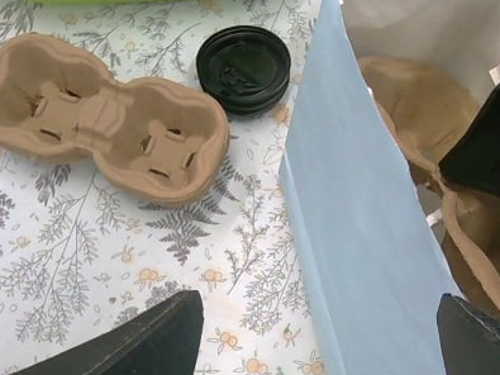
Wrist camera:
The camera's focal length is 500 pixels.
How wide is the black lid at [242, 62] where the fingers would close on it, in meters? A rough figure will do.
Maybe 0.09 meters.

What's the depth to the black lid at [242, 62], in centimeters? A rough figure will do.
Roughly 50 centimeters.

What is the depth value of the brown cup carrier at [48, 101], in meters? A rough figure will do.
Looks like 0.47 meters.

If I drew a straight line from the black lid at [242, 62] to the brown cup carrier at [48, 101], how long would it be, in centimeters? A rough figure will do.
My estimate is 19 centimeters.

